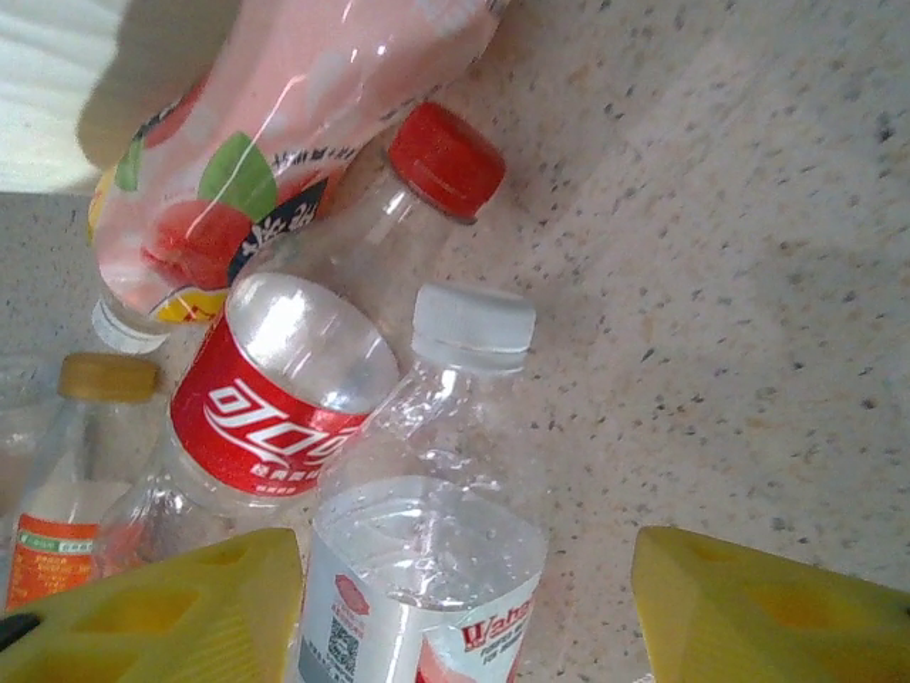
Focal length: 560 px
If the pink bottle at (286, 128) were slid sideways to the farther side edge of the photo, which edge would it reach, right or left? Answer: right
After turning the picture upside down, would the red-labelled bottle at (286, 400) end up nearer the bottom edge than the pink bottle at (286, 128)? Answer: no
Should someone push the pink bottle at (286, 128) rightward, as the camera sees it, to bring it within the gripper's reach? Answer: yes
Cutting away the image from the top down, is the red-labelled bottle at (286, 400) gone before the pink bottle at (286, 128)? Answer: no
